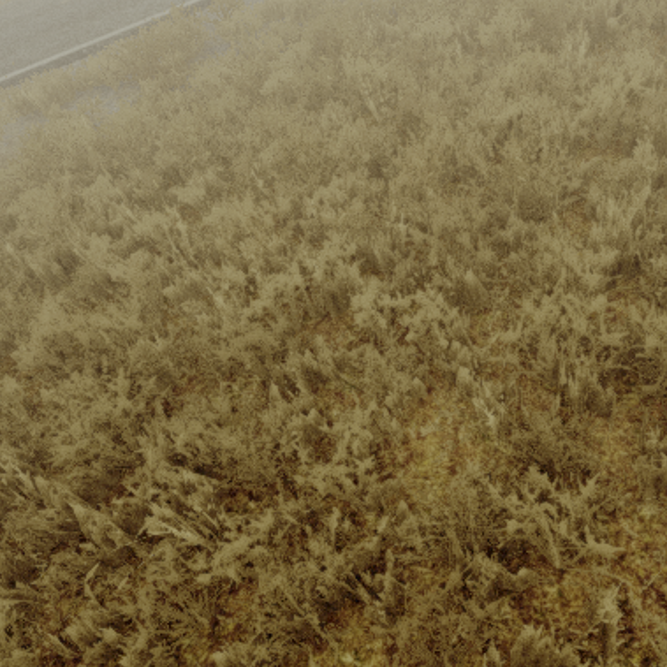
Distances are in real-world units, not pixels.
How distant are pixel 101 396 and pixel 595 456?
2.86 metres

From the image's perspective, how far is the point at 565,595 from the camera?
8.43 feet

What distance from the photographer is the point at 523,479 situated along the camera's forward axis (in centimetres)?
256

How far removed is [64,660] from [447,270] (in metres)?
3.29

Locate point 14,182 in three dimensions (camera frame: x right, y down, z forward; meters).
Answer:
(-3.76, -1.76, 6.99)

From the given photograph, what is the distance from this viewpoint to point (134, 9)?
11392 millimetres

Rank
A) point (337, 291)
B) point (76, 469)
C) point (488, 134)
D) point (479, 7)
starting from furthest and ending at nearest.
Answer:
point (479, 7)
point (488, 134)
point (337, 291)
point (76, 469)

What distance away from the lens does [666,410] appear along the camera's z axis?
281cm

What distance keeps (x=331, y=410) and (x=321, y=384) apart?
26cm

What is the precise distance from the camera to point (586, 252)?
343cm

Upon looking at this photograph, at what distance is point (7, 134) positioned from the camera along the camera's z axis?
9.12m

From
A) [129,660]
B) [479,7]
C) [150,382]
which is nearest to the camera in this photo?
[129,660]

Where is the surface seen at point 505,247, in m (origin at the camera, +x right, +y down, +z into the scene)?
(1.30, -0.63, 4.21)

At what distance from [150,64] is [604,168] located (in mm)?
6879

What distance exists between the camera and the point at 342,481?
297 centimetres

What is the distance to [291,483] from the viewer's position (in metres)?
3.47

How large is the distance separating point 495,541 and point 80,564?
2371 millimetres

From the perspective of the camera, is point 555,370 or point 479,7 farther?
point 479,7

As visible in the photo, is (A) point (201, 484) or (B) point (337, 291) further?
(B) point (337, 291)

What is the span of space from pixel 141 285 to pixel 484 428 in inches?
123

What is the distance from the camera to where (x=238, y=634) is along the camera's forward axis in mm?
2916

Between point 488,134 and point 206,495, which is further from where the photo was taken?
point 488,134

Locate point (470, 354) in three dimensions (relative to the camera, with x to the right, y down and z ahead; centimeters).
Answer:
(88, 15, 353)
